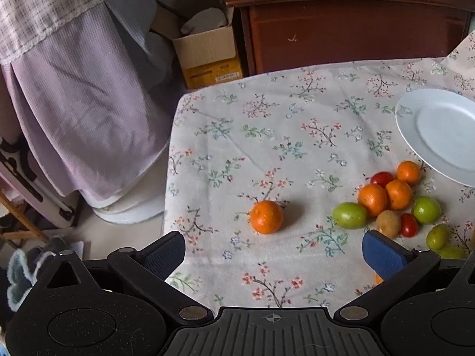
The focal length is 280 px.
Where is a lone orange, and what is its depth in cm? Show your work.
Position in the image: (266, 217)
Edges: (248, 217), (283, 217)
Size in pixels = 283 - 248 = 35 px
Actual size ≈ 3.4 cm
Distance = focal length * actual size / size in pixels = 280 * 3.4 / 35 = 27.2 cm
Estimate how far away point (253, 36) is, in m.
0.401
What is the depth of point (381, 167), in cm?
31.6
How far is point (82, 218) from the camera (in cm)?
68.5
